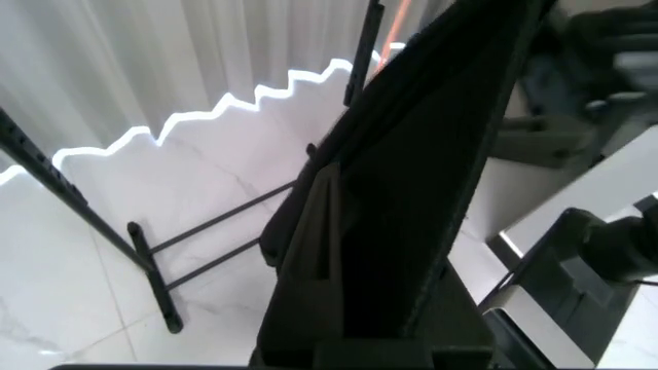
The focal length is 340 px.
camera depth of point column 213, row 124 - 1.42 metres.
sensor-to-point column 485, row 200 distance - 1.42 metres.
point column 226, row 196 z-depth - 1.27 metres.
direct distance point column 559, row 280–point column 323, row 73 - 1.44 metres.
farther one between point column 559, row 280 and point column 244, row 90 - Point column 244, row 90.
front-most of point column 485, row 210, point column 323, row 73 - Point column 485, row 210.
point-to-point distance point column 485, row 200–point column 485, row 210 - 0.05 metres.
